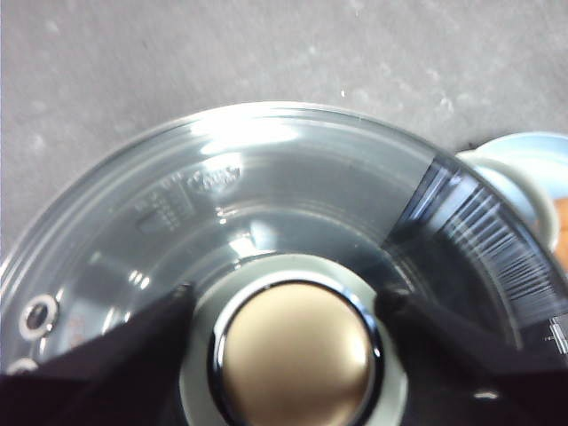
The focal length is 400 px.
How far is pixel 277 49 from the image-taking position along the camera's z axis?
14.90 inches

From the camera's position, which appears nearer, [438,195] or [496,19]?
[438,195]

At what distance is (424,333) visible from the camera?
0.096 m

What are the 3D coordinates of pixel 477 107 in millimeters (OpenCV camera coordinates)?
(168, -96, 366)

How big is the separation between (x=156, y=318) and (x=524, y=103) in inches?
15.21

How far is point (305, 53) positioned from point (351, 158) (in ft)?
0.674

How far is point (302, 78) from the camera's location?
36.9 cm

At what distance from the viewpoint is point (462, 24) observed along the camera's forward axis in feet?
1.306

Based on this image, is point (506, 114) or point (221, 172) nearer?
point (221, 172)

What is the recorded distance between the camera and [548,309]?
179mm

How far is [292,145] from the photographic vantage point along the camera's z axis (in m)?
0.214

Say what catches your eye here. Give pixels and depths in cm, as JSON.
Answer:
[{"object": "knob", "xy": [295, 356], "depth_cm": 11.1}, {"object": "lid", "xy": [267, 204], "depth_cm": 22.7}]

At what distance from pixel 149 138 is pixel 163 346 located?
0.427 feet

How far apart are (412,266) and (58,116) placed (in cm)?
31.2

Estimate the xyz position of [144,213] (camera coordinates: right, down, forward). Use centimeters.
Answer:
(-7.3, 0.0, 20.3)

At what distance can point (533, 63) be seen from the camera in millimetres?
386

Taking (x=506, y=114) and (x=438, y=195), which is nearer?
(x=438, y=195)

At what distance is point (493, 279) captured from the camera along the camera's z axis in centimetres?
19.6
